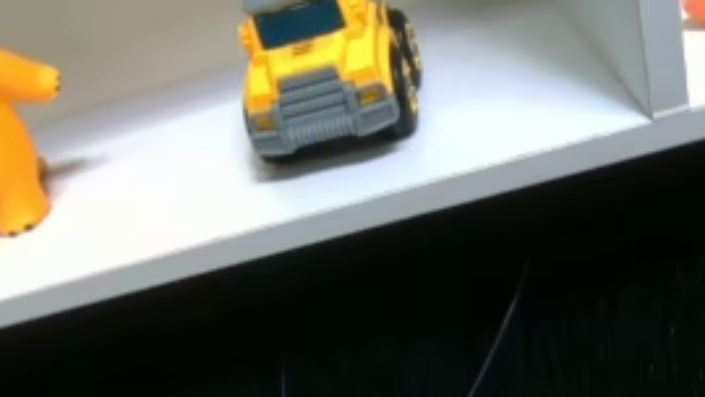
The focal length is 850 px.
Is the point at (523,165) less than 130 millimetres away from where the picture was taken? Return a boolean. false
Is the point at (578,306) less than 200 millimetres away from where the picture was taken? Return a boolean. false
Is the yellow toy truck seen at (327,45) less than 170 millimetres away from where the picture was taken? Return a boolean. false
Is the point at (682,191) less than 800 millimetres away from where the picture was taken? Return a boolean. true
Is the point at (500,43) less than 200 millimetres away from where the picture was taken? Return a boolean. false
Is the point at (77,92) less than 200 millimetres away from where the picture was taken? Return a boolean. false
